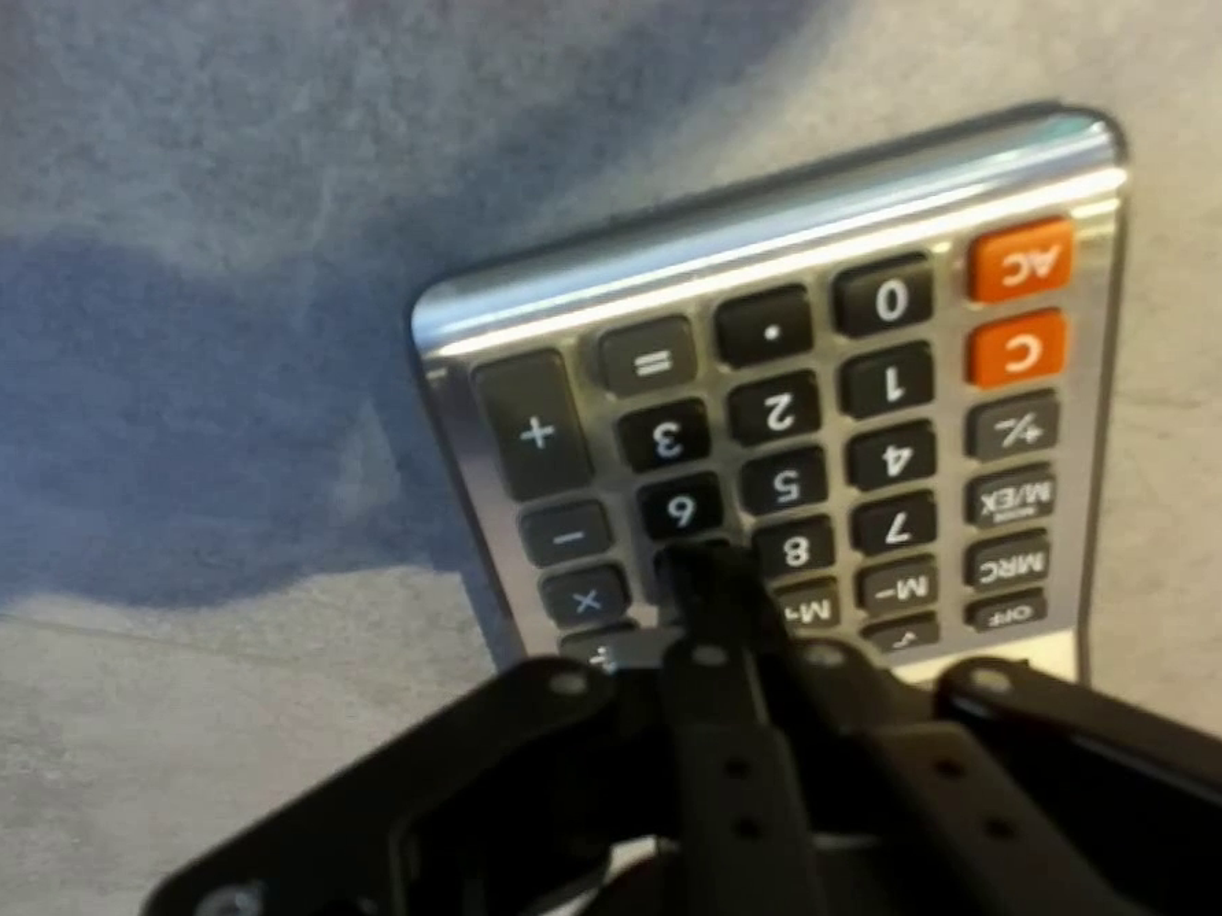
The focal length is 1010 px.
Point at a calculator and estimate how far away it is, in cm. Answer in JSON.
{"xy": [786, 372], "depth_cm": 14.7}
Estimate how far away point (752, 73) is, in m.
0.13
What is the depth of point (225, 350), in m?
0.15
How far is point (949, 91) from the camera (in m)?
0.14
